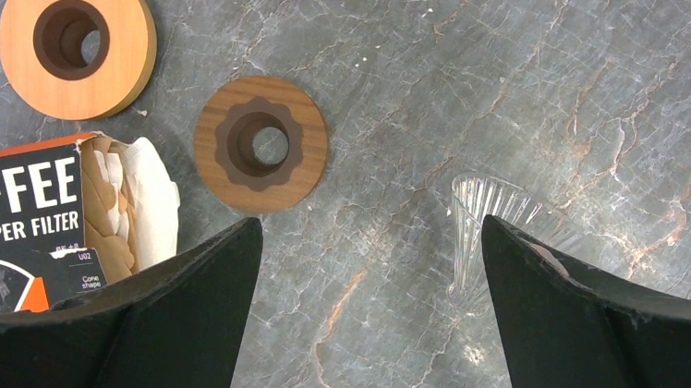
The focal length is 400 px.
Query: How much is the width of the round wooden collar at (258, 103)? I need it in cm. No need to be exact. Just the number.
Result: 10
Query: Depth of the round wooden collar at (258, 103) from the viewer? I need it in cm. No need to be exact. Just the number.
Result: 29
